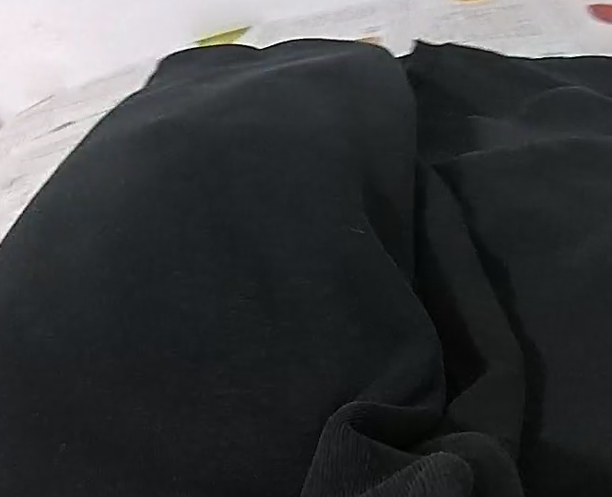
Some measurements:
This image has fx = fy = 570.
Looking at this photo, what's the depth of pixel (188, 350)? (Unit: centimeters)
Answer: roughly 14 centimeters
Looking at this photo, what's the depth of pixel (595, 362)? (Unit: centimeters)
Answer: roughly 12 centimeters
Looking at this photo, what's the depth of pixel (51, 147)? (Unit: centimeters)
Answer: roughly 47 centimeters
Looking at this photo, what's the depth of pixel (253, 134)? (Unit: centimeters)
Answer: roughly 17 centimeters
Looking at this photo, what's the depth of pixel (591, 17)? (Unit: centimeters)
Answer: roughly 36 centimeters
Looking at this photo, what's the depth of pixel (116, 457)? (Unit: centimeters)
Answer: roughly 12 centimeters
